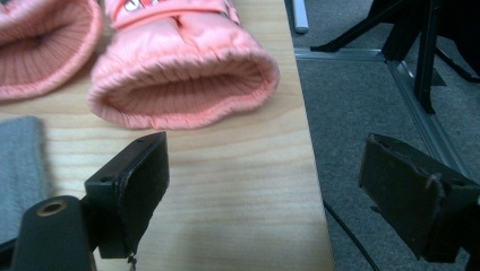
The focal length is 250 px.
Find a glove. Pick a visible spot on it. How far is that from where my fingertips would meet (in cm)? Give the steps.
Where the fingertips would meet: pixel (259, 149), depth ≈ 11.2 cm
Glove: pixel (186, 70), depth ≈ 11.5 cm
Ahead = object depth - fingertip depth = 11.5 - 11.2 = 0.3 cm
Right of the fingertips ≈ -3.4 cm
Down from the fingertips ≈ -3.7 cm
Distance = √(ahead² + right² + down²) = √(0.3² + (-3.4)² + (-3.7)²) = 5.0 cm
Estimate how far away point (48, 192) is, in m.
0.122
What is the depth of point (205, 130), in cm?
14.9
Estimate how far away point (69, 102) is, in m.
0.165
